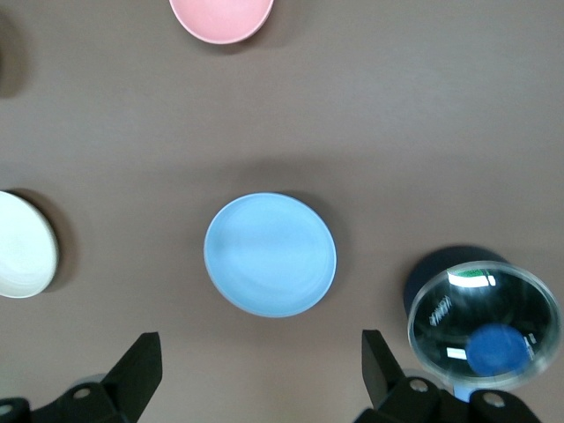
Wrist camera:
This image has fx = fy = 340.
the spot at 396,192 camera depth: 18.2 inches
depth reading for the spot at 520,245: 17.7 inches
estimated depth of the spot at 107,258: 22.3 inches
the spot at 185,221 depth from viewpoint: 20.7 inches
